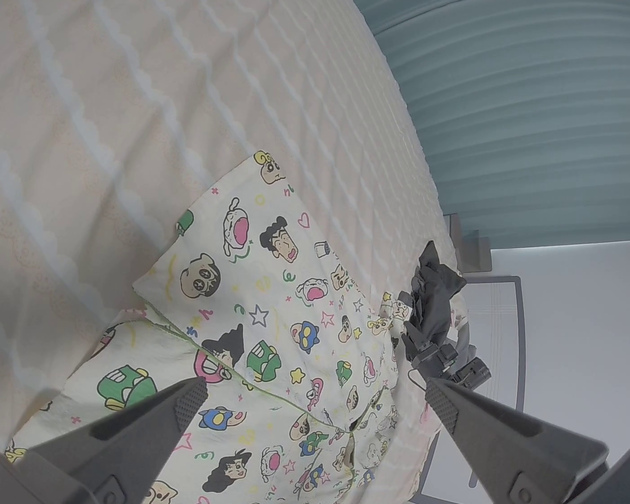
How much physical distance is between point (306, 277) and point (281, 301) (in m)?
0.055

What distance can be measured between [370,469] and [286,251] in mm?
491

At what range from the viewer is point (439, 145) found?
1.264 meters

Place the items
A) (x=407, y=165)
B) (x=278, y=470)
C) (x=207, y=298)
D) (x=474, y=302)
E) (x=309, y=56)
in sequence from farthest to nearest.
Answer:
1. (x=474, y=302)
2. (x=407, y=165)
3. (x=309, y=56)
4. (x=278, y=470)
5. (x=207, y=298)

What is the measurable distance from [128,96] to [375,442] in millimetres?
697

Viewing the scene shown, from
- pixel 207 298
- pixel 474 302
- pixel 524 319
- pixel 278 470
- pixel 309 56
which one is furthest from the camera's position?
pixel 474 302

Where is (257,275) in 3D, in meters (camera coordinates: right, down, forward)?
(-0.066, 0.027, 0.260)

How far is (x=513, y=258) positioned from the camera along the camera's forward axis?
1.452m

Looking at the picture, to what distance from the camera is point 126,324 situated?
0.148 m

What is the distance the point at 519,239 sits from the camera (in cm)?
144.6

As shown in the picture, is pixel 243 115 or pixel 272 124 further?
pixel 272 124

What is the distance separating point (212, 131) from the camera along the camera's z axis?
0.232 meters

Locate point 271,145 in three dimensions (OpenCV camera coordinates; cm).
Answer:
(-5.9, -14.5, 29.9)

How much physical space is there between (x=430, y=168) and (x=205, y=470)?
170.5cm

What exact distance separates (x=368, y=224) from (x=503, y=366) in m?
1.274

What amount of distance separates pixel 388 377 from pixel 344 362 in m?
0.184

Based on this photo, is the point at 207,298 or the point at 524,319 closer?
the point at 207,298

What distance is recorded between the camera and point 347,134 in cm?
46.5

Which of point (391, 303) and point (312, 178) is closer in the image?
point (312, 178)

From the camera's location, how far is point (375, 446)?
0.407 metres

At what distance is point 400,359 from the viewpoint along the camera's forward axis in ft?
1.918

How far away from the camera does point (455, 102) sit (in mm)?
1033

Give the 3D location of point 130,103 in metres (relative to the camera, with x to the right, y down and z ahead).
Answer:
(-0.169, -0.140, 0.160)
